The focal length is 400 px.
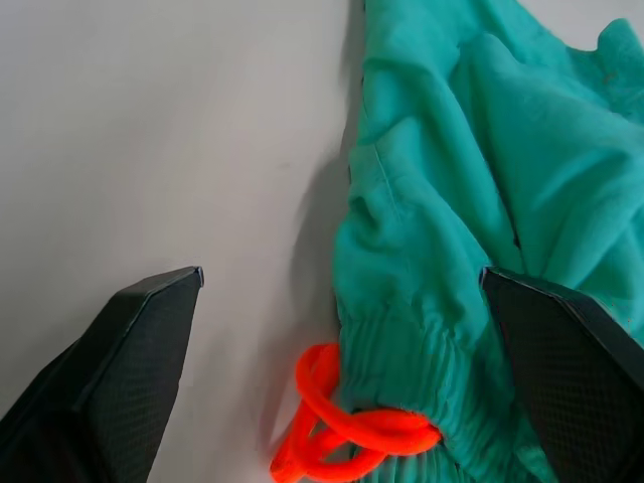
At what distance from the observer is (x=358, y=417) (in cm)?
9.2

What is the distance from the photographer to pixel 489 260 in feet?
0.43

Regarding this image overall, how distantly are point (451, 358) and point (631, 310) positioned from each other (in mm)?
53

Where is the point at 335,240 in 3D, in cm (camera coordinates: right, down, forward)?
(0.5, 0.1, 13.7)

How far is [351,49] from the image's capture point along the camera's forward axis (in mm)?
197

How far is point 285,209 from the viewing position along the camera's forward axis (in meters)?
0.14

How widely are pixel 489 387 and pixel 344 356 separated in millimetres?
37

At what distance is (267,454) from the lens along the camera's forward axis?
10.6cm

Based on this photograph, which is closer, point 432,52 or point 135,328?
point 135,328

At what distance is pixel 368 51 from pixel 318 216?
0.08 metres

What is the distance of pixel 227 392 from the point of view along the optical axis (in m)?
0.11

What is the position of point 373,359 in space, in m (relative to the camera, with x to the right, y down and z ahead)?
(0.014, 0.031, 0.101)

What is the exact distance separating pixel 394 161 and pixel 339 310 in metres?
0.05

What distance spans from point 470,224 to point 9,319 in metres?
0.14

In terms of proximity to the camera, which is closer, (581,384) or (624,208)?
(581,384)

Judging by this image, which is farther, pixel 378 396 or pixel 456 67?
pixel 456 67

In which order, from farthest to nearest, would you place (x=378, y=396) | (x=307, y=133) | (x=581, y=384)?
(x=307, y=133)
(x=378, y=396)
(x=581, y=384)

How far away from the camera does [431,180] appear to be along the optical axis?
0.471 feet

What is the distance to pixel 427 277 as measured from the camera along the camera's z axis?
0.11m

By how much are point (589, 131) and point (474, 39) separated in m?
0.09

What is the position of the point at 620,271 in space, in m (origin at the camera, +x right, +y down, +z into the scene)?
(0.083, 0.009, 0.105)

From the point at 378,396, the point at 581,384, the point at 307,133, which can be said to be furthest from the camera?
the point at 307,133

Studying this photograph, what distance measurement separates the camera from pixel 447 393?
91mm
